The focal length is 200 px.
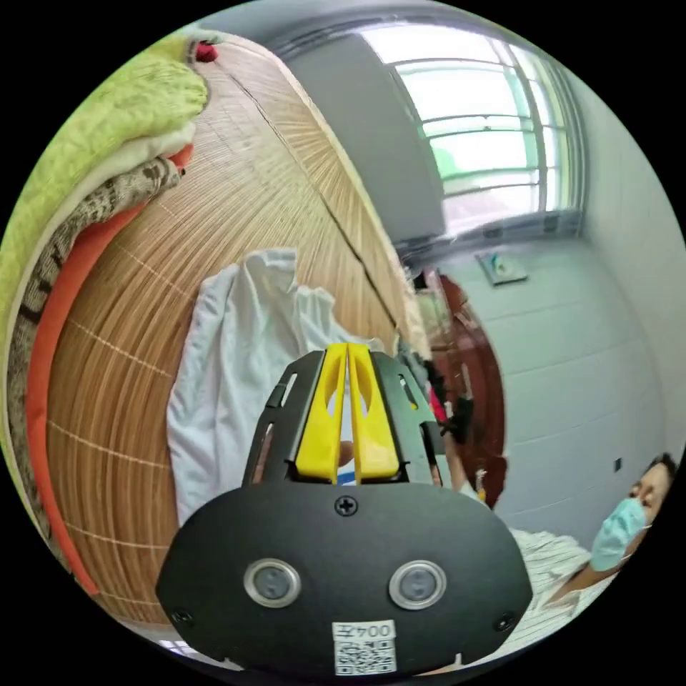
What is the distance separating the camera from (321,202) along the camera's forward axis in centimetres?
66.3

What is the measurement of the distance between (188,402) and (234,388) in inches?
2.61

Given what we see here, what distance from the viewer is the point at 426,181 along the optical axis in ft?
7.35

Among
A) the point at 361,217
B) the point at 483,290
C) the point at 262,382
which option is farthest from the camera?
the point at 483,290

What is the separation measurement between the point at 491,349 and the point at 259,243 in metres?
2.71

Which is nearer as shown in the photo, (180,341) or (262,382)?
(180,341)

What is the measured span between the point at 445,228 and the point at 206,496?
4.04 m

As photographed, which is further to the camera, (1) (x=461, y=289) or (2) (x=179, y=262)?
(1) (x=461, y=289)

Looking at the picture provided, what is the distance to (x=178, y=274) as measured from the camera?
0.675 feet

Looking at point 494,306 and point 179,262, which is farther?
point 494,306

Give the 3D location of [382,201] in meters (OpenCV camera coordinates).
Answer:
(0.587, -2.285, 2.603)

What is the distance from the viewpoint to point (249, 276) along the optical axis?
28.9 centimetres

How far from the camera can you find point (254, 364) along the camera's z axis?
10.82 inches

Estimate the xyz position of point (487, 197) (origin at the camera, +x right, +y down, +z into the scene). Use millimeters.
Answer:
(2393, -2534, 2280)

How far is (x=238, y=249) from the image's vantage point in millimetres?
307

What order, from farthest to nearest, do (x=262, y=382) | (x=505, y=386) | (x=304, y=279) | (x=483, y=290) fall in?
(x=483, y=290) > (x=505, y=386) > (x=304, y=279) > (x=262, y=382)

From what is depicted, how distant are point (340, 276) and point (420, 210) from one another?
3.06 meters

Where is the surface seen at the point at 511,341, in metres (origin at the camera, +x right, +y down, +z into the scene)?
(2.221, -0.106, 2.141)

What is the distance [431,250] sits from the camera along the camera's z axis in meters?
3.18

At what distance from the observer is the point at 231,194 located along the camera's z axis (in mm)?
289

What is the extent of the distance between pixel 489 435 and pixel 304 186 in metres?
2.54

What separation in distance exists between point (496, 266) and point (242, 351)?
12.495ft

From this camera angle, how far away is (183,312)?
0.21 m
